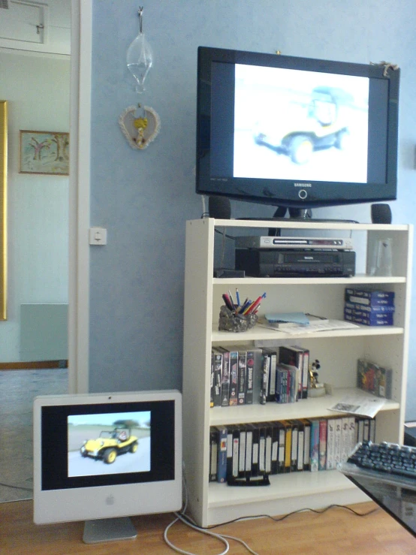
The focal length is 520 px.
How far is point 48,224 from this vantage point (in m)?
4.27

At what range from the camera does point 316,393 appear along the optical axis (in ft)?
7.15

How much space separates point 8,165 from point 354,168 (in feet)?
10.0

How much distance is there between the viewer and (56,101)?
4238 mm

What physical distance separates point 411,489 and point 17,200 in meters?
3.84

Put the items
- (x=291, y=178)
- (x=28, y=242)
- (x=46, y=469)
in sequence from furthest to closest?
(x=28, y=242)
(x=291, y=178)
(x=46, y=469)

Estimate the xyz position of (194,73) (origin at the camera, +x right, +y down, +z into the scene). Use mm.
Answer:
(-54, -847, 2166)

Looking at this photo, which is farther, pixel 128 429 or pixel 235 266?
pixel 235 266

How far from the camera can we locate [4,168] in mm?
4137

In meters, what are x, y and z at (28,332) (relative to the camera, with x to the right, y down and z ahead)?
(-1.46, 0.45, 4.26)

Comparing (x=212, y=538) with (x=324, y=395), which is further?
(x=324, y=395)

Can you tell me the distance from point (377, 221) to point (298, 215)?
0.32 meters

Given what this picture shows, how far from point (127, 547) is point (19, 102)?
3582 millimetres

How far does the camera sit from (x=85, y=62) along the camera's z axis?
2021 millimetres

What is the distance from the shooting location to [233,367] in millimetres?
1978

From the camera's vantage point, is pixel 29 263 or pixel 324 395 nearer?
pixel 324 395

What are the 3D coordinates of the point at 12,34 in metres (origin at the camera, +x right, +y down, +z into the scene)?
(-1.37, -1.70, 3.65)

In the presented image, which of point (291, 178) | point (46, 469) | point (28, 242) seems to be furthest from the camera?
point (28, 242)

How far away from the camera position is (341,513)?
79.2 inches

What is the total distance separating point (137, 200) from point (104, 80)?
0.48 meters

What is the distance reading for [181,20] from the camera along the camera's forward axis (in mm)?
2137

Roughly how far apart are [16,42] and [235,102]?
104 inches

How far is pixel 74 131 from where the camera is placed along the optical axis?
2049mm
